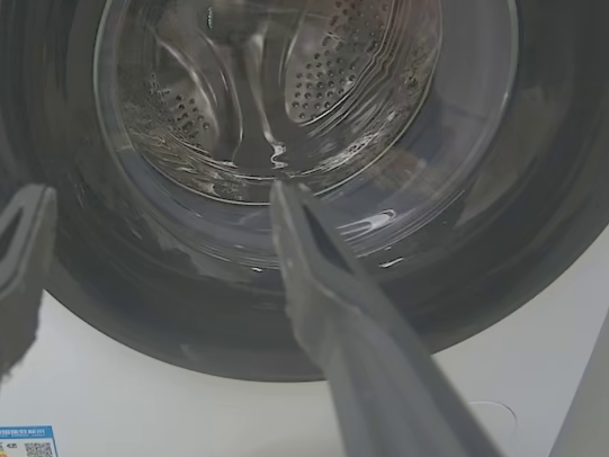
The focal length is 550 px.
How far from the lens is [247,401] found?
1.845 ft

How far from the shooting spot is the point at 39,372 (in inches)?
19.30

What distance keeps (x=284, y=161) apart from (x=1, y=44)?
25.9 centimetres

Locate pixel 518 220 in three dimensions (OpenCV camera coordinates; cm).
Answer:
(15.7, -0.8, 46.1)

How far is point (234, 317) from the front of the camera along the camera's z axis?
465mm

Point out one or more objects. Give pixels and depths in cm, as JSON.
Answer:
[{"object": "washing machine door", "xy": [583, 57], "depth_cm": 40.6}]

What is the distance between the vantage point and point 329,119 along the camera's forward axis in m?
0.488

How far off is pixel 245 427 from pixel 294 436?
53 millimetres

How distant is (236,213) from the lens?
500 mm

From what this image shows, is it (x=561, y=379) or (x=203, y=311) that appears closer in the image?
(x=203, y=311)

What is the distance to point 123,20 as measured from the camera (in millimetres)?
366

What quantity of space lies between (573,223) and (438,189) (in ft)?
0.316

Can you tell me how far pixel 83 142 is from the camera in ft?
1.264

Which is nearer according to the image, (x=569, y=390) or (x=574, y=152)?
(x=574, y=152)

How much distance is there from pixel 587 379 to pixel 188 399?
585 mm

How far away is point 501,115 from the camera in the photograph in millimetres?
444

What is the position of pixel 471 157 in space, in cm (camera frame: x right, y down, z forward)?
(12.7, -5.7, 46.9)
